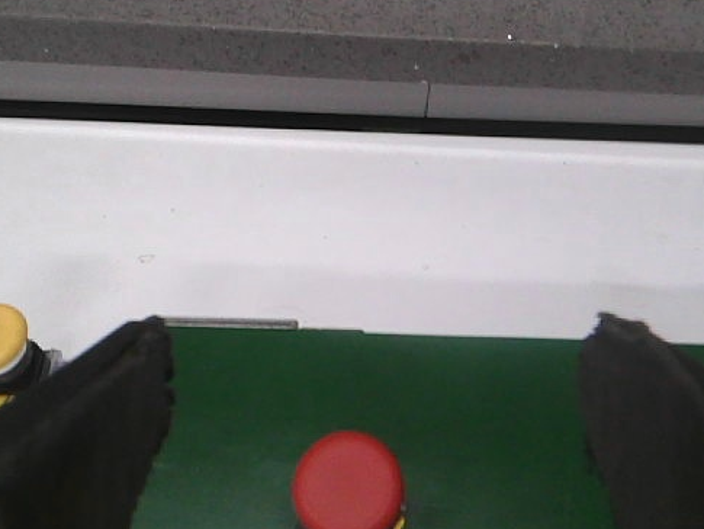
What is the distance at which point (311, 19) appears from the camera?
1.464ft

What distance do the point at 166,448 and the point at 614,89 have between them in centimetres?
36.0

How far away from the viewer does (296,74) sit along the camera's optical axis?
1.557 ft

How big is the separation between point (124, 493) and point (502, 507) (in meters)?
0.252

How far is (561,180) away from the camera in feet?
1.645

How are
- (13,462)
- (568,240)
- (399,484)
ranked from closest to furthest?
1. (13,462)
2. (399,484)
3. (568,240)

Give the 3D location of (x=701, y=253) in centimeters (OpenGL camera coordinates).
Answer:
(23.3, 0.7, -46.9)

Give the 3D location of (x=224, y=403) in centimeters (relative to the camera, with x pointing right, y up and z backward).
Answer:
(-6.0, -6.5, -34.6)

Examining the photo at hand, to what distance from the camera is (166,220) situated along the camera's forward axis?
480 millimetres

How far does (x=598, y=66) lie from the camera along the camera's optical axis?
451 millimetres

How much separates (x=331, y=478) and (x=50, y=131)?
1.236 ft

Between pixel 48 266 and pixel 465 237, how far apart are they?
268 millimetres

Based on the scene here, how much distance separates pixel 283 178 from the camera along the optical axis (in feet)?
1.643

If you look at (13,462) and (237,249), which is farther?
(237,249)

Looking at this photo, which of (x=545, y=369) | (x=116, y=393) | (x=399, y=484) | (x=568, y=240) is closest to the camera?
(x=116, y=393)

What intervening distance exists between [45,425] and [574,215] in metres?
0.446

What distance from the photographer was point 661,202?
492 mm

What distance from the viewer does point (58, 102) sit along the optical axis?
1.732 ft

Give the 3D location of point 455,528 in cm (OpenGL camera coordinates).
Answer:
(4.4, -11.2, -31.7)

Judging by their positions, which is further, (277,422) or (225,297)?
(225,297)

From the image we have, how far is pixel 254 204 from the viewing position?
48.8 cm

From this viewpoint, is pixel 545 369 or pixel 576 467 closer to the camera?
pixel 576 467

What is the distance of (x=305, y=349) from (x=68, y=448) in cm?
27.4
